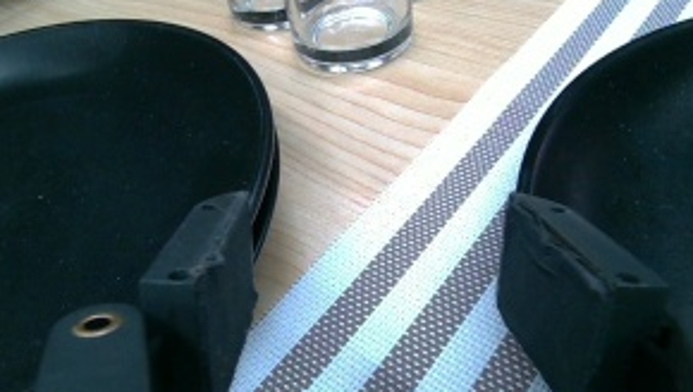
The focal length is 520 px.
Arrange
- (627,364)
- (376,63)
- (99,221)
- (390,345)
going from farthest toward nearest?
1. (376,63)
2. (99,221)
3. (390,345)
4. (627,364)

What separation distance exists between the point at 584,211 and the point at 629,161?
0.092 ft

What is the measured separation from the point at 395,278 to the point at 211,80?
0.101 m

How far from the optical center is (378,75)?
234 millimetres

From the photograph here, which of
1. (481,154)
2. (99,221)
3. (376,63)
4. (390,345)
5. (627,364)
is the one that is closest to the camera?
(627,364)

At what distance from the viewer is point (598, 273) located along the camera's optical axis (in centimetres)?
7.4

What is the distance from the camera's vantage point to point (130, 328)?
0.218ft

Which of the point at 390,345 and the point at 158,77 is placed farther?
the point at 158,77

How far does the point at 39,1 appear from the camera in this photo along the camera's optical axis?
35.8cm

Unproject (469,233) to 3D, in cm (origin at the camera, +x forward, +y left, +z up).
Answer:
(16.5, -3.9, -1.2)

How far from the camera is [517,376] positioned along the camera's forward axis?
13.1 centimetres

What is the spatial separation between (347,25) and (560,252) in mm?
166

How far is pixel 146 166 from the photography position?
183 millimetres

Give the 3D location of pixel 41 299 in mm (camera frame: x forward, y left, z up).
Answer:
(149, 90, -31)

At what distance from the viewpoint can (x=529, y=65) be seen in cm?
22.4

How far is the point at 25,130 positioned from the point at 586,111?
212 millimetres

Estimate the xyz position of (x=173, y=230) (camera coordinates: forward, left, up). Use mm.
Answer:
(159, 54, -11)

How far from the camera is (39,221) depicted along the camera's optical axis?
173 millimetres

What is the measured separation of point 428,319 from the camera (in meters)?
0.145

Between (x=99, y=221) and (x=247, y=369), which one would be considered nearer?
(x=247, y=369)

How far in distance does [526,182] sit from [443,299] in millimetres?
41

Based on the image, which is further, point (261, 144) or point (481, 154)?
point (481, 154)

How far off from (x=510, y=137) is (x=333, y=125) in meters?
0.069
